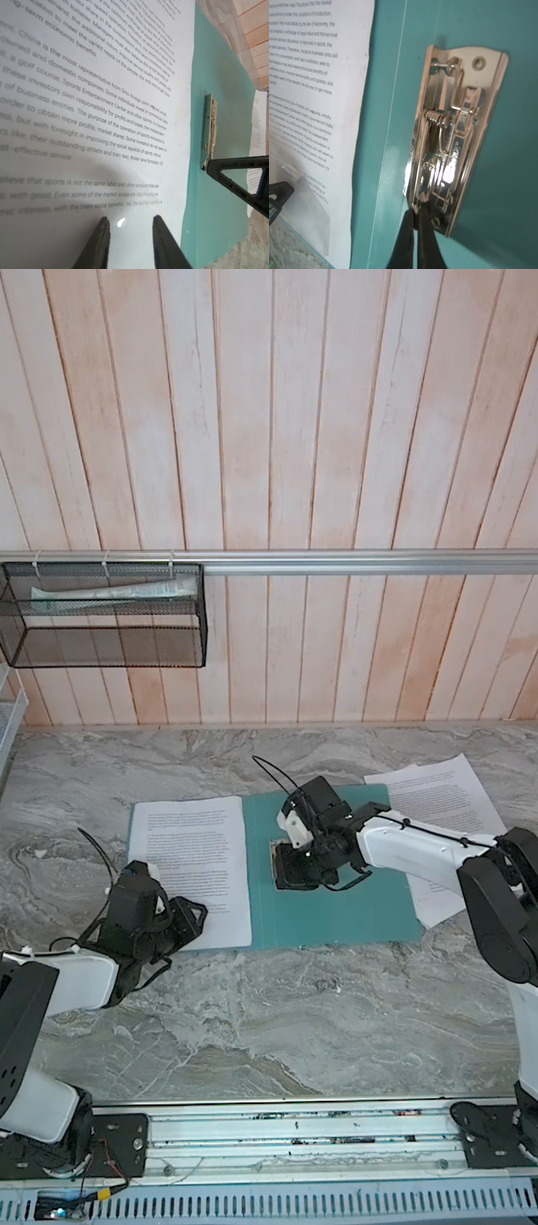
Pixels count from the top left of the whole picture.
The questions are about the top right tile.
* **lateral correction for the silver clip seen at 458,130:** right
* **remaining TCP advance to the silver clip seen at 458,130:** 0.007 metres
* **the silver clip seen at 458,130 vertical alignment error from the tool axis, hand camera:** up: 0.054 metres
